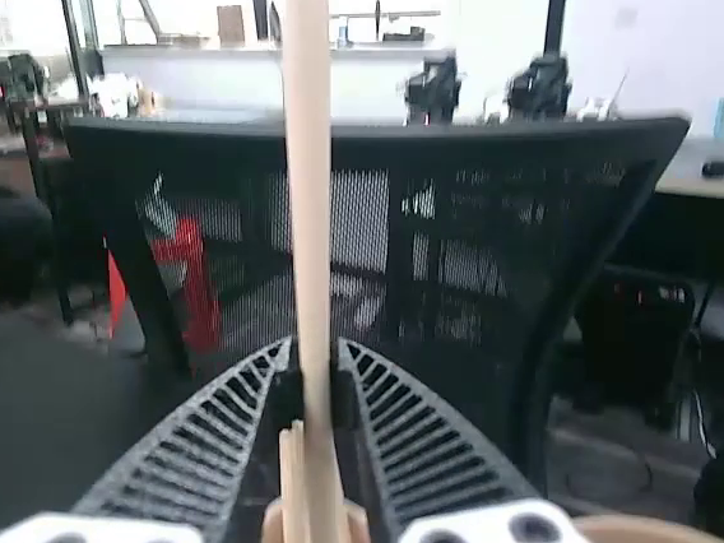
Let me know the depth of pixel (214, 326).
51.4 cm
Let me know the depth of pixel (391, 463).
9.2 cm
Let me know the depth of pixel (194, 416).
10.0 cm
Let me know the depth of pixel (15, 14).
243.7 cm
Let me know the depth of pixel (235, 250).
45.4 cm
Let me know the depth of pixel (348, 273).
46.5 cm
